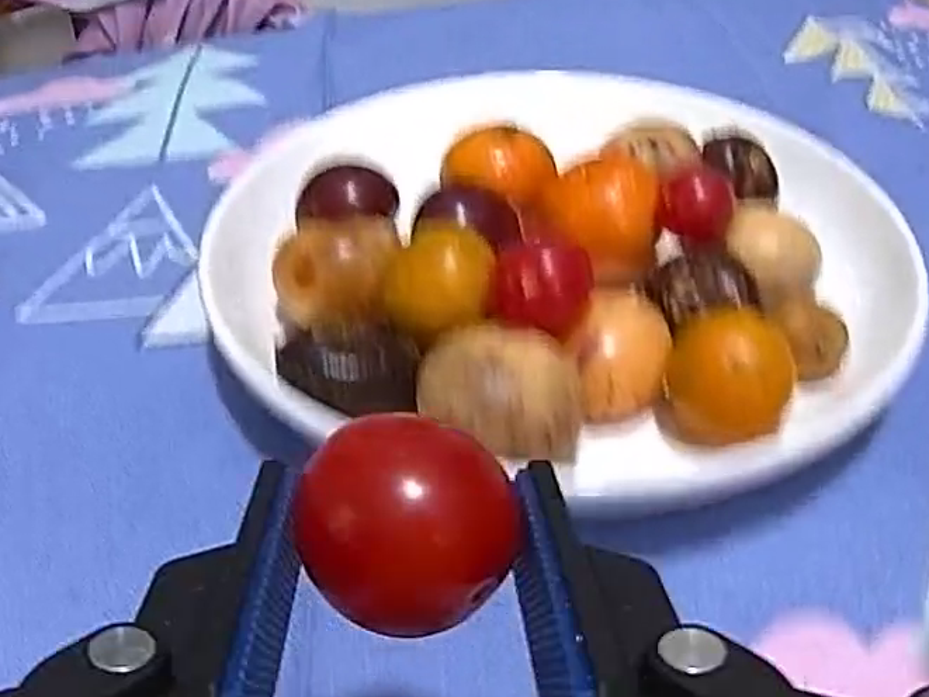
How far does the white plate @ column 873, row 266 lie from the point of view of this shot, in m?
Depth: 0.282 m.

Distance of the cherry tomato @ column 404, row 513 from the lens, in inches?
4.1 in, roughly.

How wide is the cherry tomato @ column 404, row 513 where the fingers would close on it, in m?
roughly 0.029 m

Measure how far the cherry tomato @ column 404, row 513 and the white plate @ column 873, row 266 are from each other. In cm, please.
My estimate is 25.0 cm.

